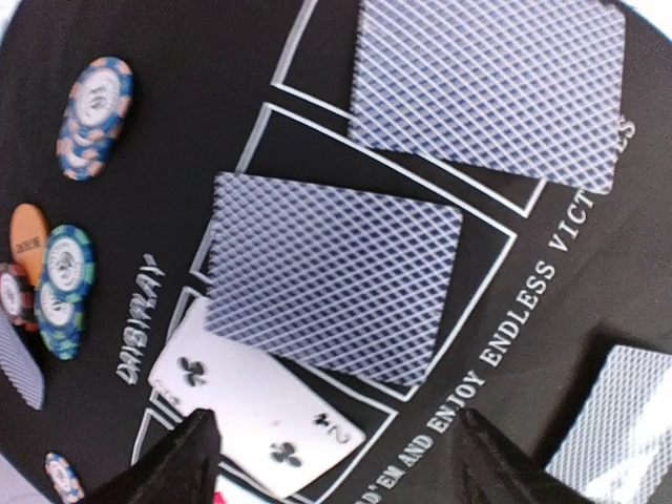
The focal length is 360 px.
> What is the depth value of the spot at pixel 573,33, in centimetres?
8
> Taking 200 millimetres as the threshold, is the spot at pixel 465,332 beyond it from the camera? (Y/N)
N
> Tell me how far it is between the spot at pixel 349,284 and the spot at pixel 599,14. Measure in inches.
5
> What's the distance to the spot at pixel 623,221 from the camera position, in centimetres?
10
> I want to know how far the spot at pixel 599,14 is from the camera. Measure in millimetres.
75
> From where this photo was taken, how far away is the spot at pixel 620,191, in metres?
0.09
